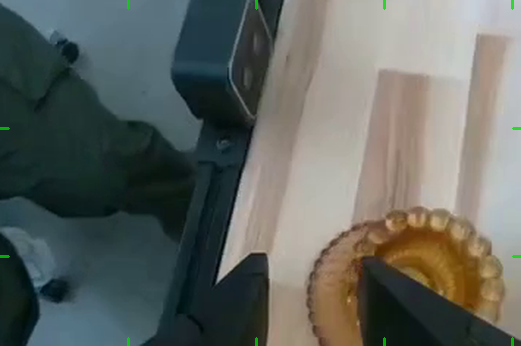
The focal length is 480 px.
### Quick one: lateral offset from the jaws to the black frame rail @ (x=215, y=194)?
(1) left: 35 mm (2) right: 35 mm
1

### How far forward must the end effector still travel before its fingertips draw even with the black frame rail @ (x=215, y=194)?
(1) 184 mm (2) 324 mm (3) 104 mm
3

